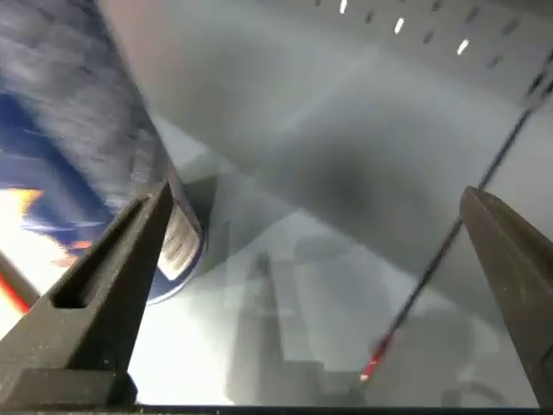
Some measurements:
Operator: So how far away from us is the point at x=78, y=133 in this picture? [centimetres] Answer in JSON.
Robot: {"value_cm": 12.2}
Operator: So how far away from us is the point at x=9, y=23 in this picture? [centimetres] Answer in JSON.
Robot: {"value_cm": 9.4}
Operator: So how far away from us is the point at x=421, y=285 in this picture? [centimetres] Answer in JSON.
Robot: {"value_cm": 19.7}
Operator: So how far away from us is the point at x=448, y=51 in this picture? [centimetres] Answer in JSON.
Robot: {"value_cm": 25.1}
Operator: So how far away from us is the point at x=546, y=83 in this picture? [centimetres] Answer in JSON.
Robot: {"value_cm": 22.5}
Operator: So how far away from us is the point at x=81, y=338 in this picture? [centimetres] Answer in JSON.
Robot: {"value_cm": 6.9}
